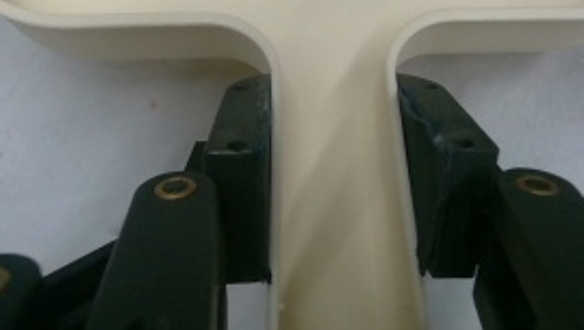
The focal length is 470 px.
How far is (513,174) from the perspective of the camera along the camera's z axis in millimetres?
73

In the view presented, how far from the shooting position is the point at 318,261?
0.10 metres

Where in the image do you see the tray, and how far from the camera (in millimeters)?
(107, 31), 92 millimeters

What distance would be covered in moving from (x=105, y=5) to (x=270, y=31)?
4.1cm

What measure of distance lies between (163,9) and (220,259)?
73 mm

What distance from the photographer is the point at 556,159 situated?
133mm

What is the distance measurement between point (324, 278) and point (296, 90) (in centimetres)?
4.1

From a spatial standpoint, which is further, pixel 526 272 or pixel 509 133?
pixel 509 133

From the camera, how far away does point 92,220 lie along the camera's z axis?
0.13 m

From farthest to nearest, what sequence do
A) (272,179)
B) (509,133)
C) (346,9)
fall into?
1. (509,133)
2. (346,9)
3. (272,179)

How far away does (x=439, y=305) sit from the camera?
0.13 metres

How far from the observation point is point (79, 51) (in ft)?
0.33

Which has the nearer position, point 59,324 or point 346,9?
point 59,324

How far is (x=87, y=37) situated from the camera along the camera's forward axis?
0.09m

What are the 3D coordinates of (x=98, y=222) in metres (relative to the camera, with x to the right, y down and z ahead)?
(-0.054, 0.016, 0.134)

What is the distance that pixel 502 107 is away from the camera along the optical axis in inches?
5.31

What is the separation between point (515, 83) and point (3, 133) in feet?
0.49

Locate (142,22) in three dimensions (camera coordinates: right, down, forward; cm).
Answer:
(-2.8, -2.7, 8.9)
